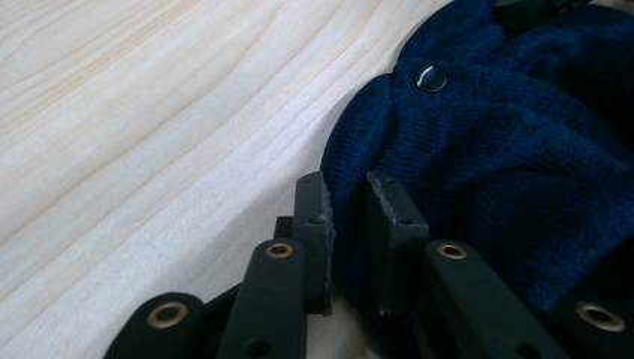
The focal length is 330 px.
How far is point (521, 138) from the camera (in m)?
0.093
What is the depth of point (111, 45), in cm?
12.9
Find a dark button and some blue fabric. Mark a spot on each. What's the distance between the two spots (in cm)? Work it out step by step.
Dark button: pixel (429, 77), depth ≈ 11.2 cm
Blue fabric: pixel (503, 147), depth ≈ 9.4 cm
Gap in the image plane ≈ 3.0 cm
Depth gap = 11.2 - 9.4 = 1.8 cm
Distance = √(gap in the image plane² + depth gap²) = √(3.0² + 1.8²) = 3.5 cm
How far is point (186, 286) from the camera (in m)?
0.102
